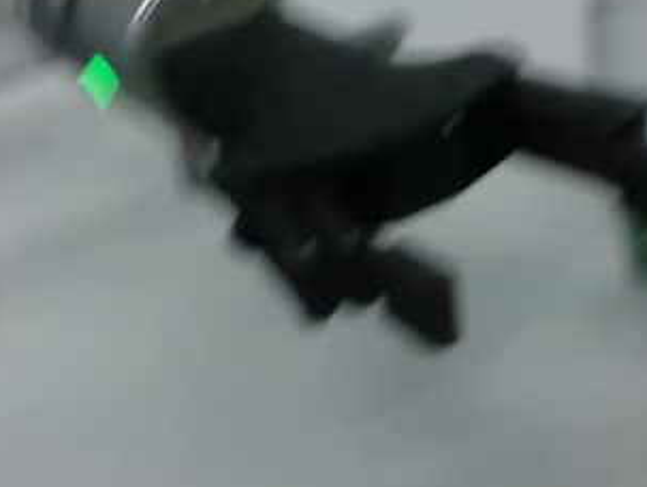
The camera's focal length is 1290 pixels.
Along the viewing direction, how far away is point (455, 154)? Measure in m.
0.36 m or so.
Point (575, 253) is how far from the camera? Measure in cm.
The depth is 50 cm.
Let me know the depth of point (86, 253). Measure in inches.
Close to 24 in.
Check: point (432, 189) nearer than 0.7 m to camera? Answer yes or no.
Yes.
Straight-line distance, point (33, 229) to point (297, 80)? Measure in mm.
297 mm or so.
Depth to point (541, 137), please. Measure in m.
Roughly 0.37 m from the viewpoint.
